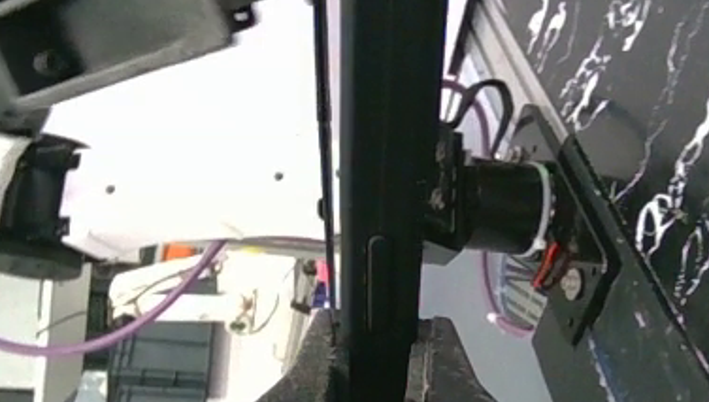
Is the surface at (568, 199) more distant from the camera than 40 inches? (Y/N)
N.
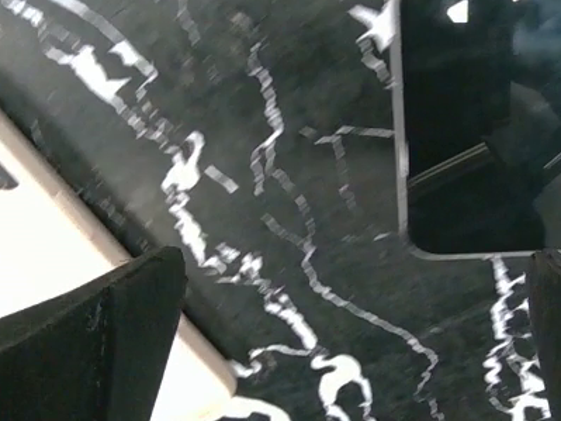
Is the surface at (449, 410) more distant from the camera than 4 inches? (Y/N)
Y.
